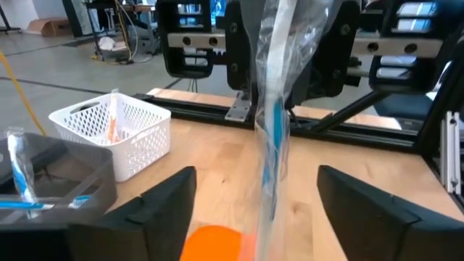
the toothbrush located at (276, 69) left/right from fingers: right 0.006 metres
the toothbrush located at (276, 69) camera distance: 0.090 metres
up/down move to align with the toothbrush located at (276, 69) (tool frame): up 0.047 metres
